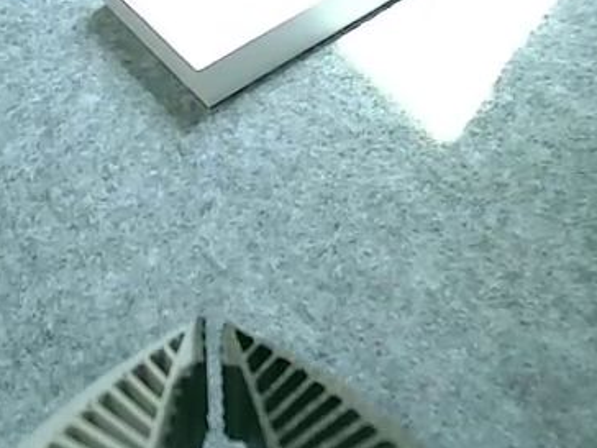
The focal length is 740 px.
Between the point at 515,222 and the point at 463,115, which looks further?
the point at 463,115

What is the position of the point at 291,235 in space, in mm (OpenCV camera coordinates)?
(-3, 4, 265)

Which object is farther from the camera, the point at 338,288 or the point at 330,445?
the point at 338,288

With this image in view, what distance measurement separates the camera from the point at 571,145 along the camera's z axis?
274mm

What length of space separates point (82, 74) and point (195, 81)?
0.212 feet

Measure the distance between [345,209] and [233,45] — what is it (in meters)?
0.09

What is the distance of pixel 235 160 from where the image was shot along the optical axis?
29.0 cm

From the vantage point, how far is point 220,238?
0.880 feet

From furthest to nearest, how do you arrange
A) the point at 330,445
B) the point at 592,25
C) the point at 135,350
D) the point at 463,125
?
the point at 592,25 > the point at 463,125 > the point at 135,350 > the point at 330,445

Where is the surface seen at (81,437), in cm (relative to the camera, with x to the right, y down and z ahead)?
(-3.0, 2.9, 10.0)

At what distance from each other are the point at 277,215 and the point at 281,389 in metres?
0.16

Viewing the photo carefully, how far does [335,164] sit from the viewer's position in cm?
28.2

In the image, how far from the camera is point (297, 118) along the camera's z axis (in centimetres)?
29.9

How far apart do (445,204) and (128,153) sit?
12.8 centimetres

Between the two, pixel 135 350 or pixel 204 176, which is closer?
pixel 135 350

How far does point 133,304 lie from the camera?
0.26 metres

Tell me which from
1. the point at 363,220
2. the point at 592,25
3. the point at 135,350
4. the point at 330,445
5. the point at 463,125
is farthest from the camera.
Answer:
the point at 592,25

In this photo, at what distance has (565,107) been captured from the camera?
28.5 centimetres

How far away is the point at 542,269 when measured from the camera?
9.66 inches

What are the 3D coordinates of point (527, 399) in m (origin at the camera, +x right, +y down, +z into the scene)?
(0.067, 0.051, 0.220)

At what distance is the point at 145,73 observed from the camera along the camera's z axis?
1.074 ft

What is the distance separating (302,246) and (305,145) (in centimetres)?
4.8

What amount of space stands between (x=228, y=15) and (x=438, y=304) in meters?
0.15
